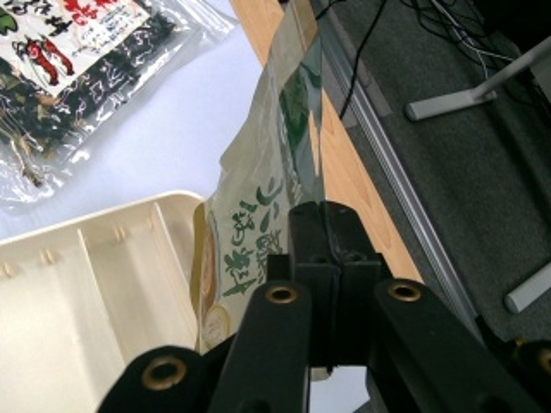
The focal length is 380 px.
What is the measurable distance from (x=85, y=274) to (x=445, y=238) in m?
1.274

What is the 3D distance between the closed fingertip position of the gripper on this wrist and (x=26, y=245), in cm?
21.5

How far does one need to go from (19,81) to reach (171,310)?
0.680 feet

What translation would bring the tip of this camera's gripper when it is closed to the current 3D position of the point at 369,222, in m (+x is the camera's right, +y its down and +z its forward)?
(0.091, 0.012, 0.299)

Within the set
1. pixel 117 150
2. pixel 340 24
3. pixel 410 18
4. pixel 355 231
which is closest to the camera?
pixel 355 231

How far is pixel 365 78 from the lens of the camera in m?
1.391

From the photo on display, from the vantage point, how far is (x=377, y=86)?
1.401 meters

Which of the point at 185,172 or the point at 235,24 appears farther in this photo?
the point at 235,24

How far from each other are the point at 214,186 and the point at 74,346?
163 millimetres

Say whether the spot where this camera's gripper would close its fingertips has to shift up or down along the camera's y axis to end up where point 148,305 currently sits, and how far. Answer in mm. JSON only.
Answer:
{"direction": "down", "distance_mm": 70}

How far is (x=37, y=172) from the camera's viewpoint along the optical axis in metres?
0.281

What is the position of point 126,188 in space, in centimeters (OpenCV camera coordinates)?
(-12.4, -1.5, 31.5)

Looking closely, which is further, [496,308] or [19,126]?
[496,308]

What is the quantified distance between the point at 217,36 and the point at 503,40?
1.894 m

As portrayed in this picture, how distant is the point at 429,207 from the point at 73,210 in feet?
4.110

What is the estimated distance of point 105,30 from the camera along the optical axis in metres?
0.323

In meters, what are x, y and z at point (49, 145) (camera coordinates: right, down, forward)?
(-0.171, -0.046, 0.287)

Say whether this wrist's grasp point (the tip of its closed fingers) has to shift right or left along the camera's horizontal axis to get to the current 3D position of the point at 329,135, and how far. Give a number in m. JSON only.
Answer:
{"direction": "right", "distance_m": 0.050}

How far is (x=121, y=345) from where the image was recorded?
277 mm

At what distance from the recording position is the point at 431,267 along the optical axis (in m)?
1.266

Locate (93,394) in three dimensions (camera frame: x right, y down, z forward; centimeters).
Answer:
(-12.6, 13.1, 26.2)

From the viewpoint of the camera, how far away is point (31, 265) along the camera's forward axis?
268 mm

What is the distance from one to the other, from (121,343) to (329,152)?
276mm

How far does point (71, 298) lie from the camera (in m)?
0.275

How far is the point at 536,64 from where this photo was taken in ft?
4.280

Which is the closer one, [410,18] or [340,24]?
[340,24]

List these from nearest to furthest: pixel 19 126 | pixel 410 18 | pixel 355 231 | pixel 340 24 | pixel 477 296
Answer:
pixel 355 231 → pixel 19 126 → pixel 477 296 → pixel 340 24 → pixel 410 18
